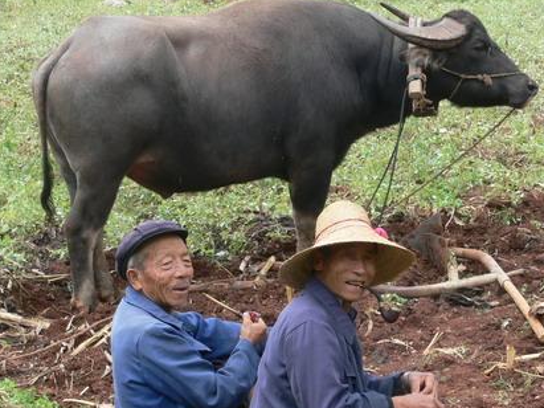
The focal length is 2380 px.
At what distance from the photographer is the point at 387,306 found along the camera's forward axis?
43.2 feet

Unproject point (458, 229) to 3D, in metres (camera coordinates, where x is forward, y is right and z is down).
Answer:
(15.72, 1.24, 0.17)

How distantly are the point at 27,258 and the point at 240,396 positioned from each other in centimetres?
640

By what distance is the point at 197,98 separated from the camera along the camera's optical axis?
13652 mm

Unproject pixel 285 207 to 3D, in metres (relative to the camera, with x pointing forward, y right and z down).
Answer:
(16.87, 0.09, 0.02)

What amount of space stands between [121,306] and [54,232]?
6905 mm

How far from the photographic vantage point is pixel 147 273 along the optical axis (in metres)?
8.86

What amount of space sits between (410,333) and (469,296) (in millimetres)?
963

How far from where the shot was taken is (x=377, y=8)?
42214 millimetres

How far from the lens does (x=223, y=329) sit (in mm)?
9386

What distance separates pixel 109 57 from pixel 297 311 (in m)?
5.24

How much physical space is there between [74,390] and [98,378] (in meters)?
0.19

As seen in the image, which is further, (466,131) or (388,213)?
(466,131)

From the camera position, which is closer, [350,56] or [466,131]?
[350,56]

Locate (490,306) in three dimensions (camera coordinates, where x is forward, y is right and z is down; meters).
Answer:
(13.38, 1.23, 0.58)

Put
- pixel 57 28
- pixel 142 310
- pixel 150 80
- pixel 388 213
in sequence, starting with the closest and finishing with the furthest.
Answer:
pixel 142 310
pixel 150 80
pixel 388 213
pixel 57 28

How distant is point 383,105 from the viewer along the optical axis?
15.3m

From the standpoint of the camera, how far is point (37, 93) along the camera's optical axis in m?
13.4

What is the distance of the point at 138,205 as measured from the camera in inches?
672

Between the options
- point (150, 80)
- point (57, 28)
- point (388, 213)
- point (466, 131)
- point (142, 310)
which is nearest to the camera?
point (142, 310)

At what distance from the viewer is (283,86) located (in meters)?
14.1

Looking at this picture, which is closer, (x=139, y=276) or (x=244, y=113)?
(x=139, y=276)

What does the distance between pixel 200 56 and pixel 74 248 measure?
1332 mm
